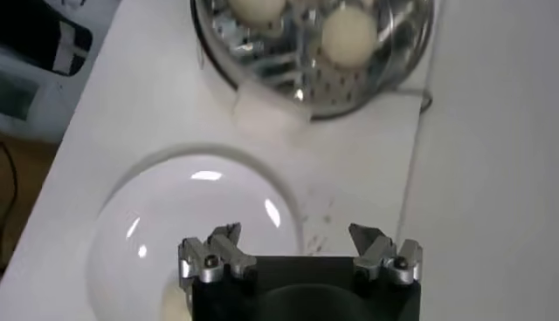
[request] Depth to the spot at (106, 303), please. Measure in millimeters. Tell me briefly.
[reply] The estimated depth of the spot at (106, 303) from the camera is 413 millimeters.
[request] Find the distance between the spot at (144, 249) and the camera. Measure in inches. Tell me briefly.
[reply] The distance between the lens and the spot at (144, 249) is 17.3 inches.
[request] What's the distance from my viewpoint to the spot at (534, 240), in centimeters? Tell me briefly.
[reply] The spot at (534, 240) lies at roughly 38.7 centimeters from the camera.
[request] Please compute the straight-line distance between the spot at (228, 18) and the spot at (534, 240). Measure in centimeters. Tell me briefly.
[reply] Measured in 3D, the distance from the spot at (228, 18) to the spot at (534, 240) is 50.5 centimeters.
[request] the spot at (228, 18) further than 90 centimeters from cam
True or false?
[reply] false
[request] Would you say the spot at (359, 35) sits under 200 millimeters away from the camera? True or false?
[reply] false
